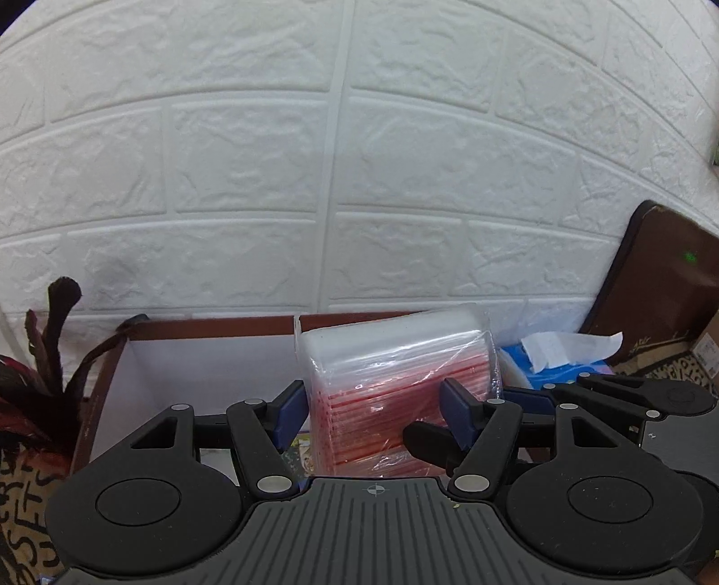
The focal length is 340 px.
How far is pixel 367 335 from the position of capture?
0.484 ft

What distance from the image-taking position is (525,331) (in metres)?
0.34

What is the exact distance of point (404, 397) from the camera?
0.469ft

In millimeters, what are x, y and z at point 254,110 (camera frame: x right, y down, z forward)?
(-67, -110, 158)

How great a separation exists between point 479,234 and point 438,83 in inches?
4.71

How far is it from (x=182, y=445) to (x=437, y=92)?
21.5cm

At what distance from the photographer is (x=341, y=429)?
0.431 ft

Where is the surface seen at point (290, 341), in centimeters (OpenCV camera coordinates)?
(-6.6, 2.9, 26.2)

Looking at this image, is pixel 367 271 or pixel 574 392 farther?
pixel 367 271

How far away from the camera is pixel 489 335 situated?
6.66 inches

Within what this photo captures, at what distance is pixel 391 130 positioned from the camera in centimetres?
18.5

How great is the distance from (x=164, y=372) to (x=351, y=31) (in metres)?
0.29

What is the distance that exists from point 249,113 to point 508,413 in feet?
0.63

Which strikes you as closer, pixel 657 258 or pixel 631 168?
pixel 631 168

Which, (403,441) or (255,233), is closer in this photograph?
(403,441)

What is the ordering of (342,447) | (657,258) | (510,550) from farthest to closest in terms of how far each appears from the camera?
(657,258), (342,447), (510,550)

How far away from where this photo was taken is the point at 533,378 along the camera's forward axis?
0.29m

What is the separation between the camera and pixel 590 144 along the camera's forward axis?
21.5 centimetres

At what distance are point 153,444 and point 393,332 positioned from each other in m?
0.11

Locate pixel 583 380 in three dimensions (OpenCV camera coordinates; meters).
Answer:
(0.119, 0.042, 0.161)

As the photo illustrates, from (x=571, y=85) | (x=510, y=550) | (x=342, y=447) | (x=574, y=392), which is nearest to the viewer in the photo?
(x=510, y=550)

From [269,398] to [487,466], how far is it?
0.872 feet

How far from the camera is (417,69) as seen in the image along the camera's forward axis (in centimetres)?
16.3
